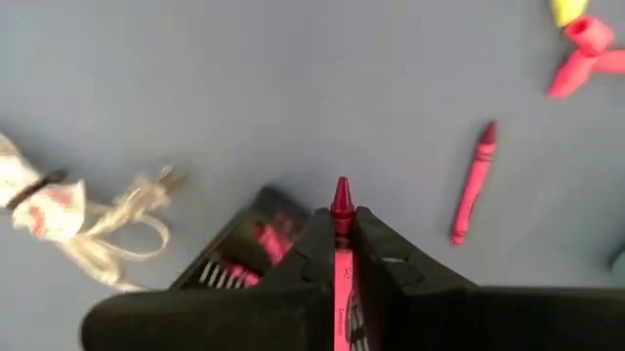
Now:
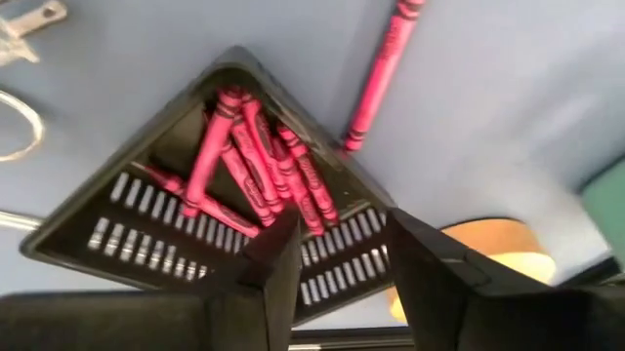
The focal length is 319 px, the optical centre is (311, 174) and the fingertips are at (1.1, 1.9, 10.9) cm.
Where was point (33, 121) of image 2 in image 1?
[163, 233]
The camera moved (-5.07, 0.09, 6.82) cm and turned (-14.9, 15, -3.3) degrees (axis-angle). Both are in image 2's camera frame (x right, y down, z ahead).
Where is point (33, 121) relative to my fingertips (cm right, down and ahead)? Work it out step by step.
Match in image 1: (163, 233)
Lens distortion: small, but the shift is too small to rely on once the turn is undone
Estimated depth ~ 13.3 cm
Right of the camera = (x - centre x) * depth / focal length = (33 - 311) * 13.3 / 319 = -11.6 cm
Down from the camera = (y - centre y) * depth / focal length = (121 - 174) * 13.3 / 319 = -2.2 cm
Offset = (right, down, depth) - fingertips = (-11.6, -2.2, 13.3) - (1.1, 1.9, 10.9) = (-12.7, -4.1, 2.4) cm
Between the fingers? no
